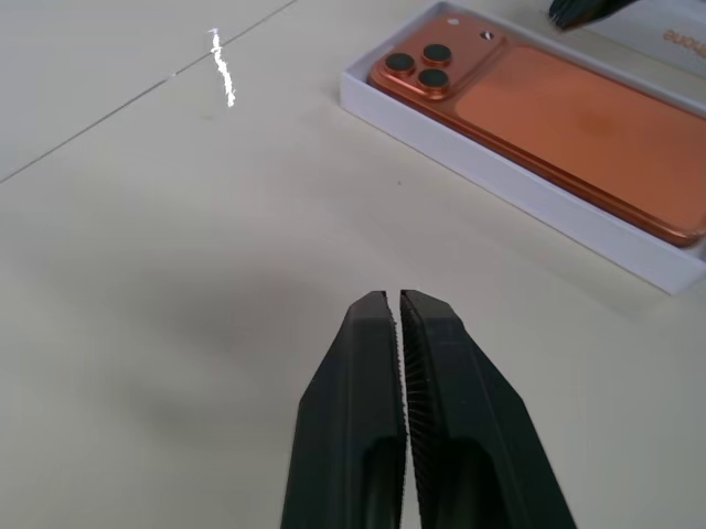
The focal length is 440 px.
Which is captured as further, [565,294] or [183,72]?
[183,72]

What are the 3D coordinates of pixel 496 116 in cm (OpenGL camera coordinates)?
(6.6, 6.9, -19.9)

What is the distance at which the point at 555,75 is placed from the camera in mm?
213

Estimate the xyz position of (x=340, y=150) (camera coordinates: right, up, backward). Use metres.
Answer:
(-0.007, 0.060, -0.224)

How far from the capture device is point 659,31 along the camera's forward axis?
9.95 inches

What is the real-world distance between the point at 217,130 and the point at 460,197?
13.2cm

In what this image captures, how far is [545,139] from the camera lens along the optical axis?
0.19 meters

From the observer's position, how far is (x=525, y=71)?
0.705 feet

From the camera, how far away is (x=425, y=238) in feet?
0.64

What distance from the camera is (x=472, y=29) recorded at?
0.23 meters

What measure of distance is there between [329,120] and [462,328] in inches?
7.34

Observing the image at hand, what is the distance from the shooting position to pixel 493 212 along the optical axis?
0.665 feet

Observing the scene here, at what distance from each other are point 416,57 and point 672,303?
0.16 meters

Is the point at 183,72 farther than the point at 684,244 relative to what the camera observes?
Yes

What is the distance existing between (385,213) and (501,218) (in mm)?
54

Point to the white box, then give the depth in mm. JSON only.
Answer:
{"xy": [519, 186], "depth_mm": 196}

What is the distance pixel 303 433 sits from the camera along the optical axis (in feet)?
0.20
